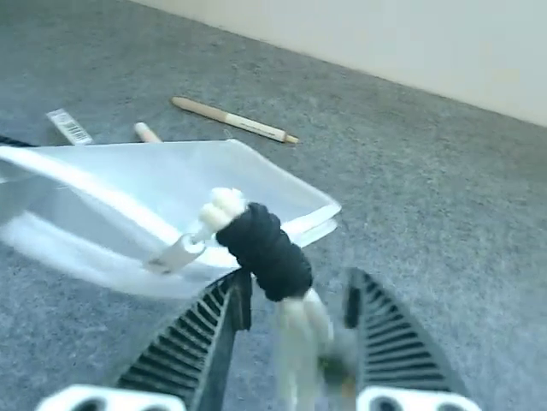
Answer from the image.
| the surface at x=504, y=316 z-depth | 11.3 inches |
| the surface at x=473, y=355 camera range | 10.4 inches |
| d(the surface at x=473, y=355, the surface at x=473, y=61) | 13.2 inches |
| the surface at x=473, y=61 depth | 17.5 inches |
